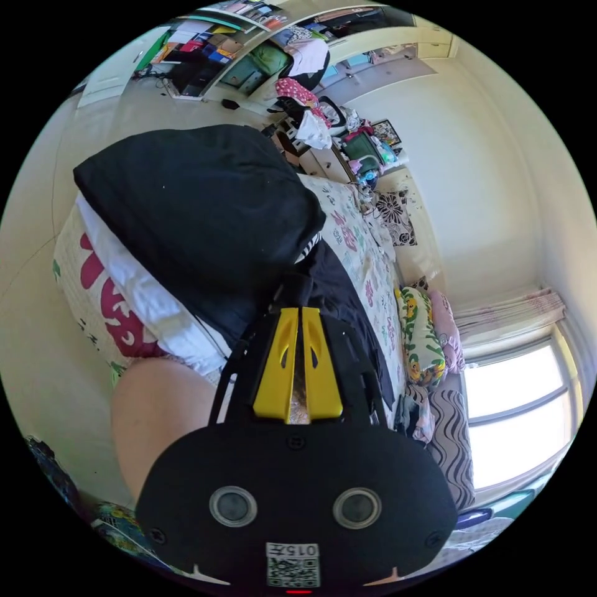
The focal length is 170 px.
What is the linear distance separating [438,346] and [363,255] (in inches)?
37.20

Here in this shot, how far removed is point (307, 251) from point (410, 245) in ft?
5.867

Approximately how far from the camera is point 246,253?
15.9 centimetres

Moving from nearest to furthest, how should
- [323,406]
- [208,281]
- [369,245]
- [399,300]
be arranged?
[323,406]
[208,281]
[369,245]
[399,300]

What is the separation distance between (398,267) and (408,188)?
34.48 inches

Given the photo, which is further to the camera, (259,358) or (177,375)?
(177,375)

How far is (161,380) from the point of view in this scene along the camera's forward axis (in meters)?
0.131

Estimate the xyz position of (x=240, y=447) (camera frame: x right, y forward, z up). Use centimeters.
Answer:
(-2.0, 4.2, -4.5)

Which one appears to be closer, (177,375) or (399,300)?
(177,375)

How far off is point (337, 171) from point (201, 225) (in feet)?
5.082

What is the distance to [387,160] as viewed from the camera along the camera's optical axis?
116.3 cm

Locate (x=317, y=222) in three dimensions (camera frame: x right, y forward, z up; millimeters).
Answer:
(24, 255, 129)

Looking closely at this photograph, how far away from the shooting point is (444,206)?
1314mm

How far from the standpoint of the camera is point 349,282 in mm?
510

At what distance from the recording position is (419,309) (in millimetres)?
1262

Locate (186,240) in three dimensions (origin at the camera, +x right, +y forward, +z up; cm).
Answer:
(-8.7, 11.0, 4.8)

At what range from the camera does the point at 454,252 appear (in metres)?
1.501

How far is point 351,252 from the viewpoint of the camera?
0.642 m

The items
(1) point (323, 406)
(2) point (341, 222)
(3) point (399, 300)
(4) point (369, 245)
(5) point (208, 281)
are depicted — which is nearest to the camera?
(1) point (323, 406)

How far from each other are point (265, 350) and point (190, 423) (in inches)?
6.08

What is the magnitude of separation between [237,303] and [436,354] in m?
1.375

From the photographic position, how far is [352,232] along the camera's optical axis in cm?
75.1

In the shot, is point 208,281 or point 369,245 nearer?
point 208,281
